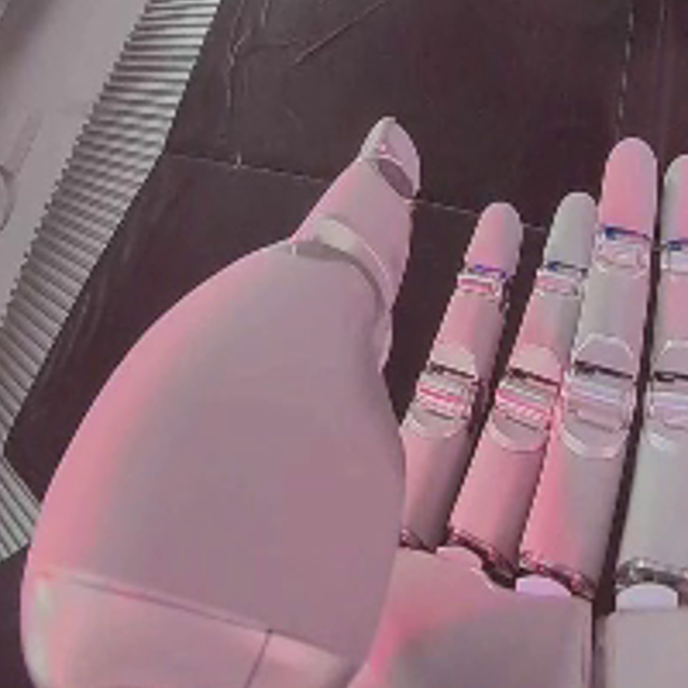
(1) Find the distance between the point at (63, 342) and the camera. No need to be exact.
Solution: 1121 millimeters
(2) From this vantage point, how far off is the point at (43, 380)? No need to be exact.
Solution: 1116 millimeters
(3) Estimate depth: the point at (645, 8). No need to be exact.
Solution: 697 millimeters
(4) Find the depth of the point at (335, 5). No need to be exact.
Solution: 1024 millimeters
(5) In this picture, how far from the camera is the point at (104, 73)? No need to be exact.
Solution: 1536 millimeters
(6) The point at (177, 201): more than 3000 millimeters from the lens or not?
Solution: no
